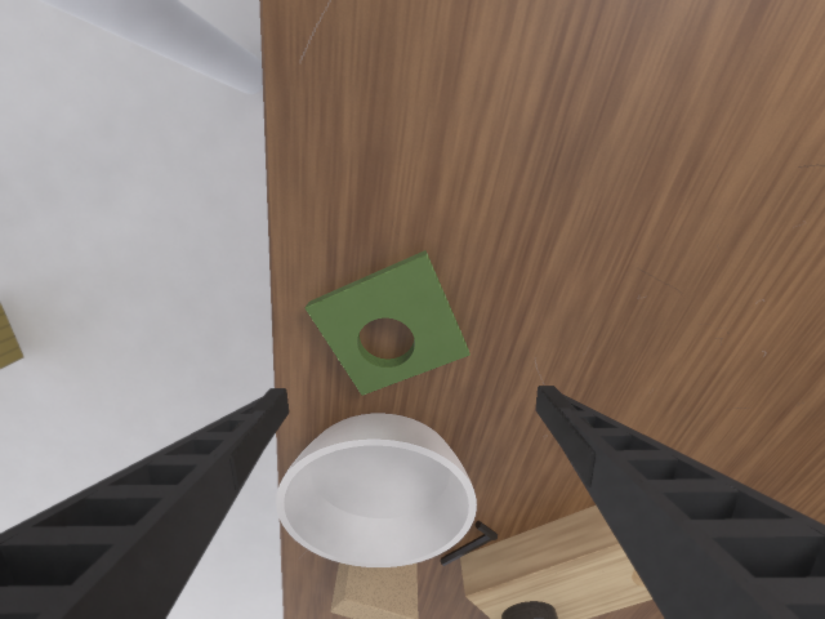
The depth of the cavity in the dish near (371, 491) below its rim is 1.0 inches.
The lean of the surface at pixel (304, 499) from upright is 21 degrees.
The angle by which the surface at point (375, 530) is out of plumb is 22 degrees.
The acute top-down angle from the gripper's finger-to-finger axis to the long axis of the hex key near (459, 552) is 43 degrees.
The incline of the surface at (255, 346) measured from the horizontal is 0 degrees.
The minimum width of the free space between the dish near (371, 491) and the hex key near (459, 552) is 1.5 inches.
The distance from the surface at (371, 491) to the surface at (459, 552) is 4.0 inches.
